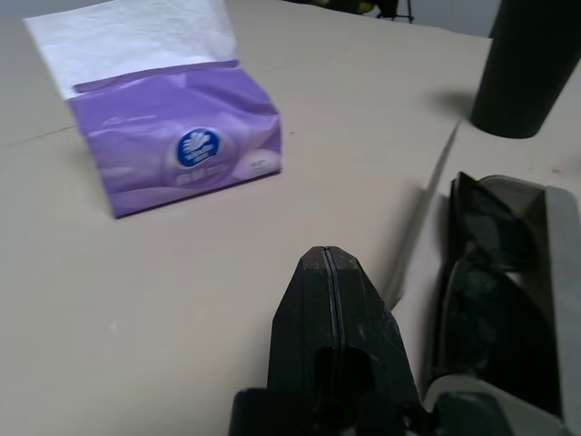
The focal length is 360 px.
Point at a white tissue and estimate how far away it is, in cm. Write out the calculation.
Pixel: (107, 40)
Endpoints: (44, 59), (227, 16)
Apparent size = sqrt((227 - 44)^2 + (59 - 16)^2) = 188 px
Physical size: about 11.1 cm
Distance from the camera = focal length * physical size / apparent size = 360 * 11.1 / 188 = 21.3 cm
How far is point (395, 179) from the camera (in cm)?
26.0
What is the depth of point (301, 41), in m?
0.567
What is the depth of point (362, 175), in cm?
26.4
